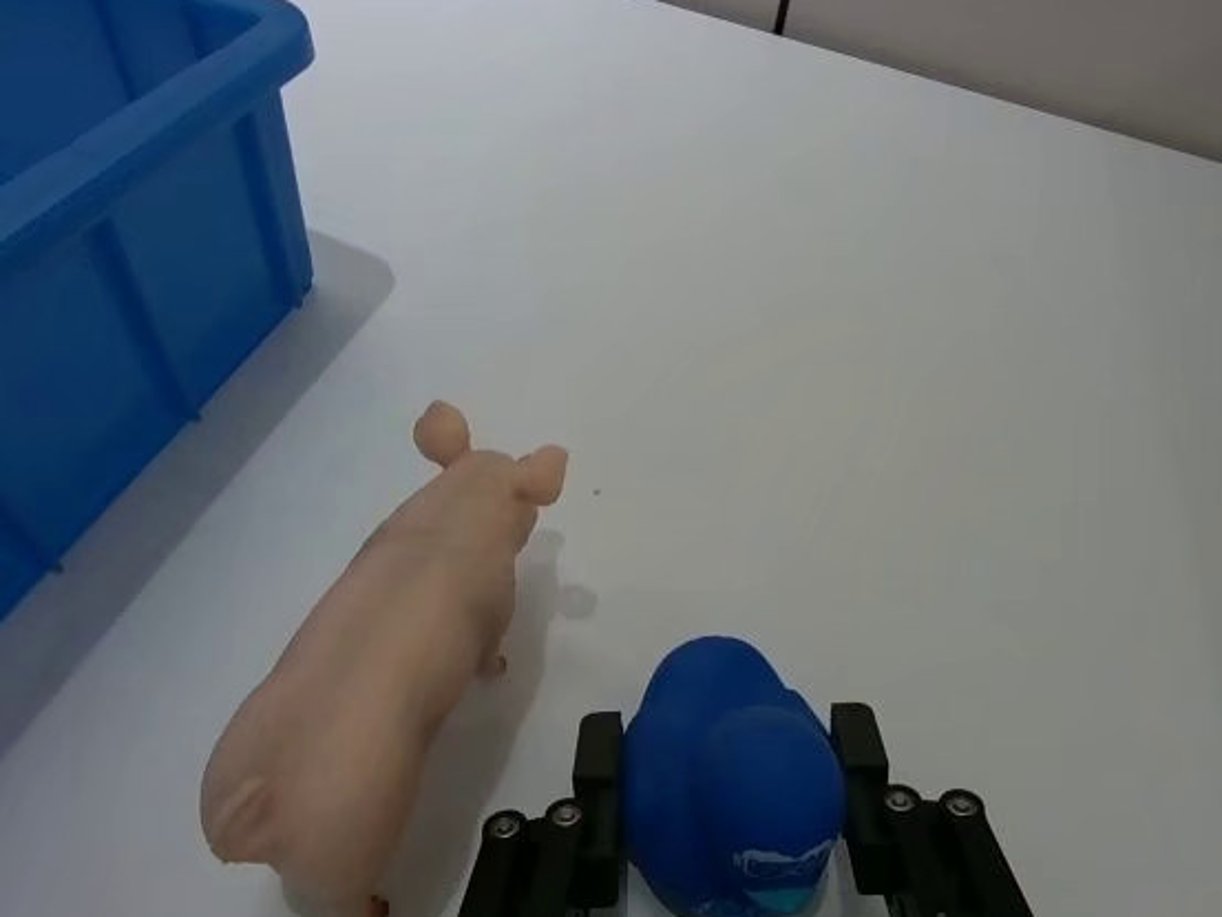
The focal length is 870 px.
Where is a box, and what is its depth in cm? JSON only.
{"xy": [133, 195], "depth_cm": 16.8}
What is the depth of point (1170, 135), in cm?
41.3
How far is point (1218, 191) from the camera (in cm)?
36.9
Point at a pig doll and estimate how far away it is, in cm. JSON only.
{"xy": [365, 703], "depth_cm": 12.8}
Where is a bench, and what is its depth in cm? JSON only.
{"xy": [995, 390], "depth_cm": 27.1}
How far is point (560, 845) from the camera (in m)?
0.14
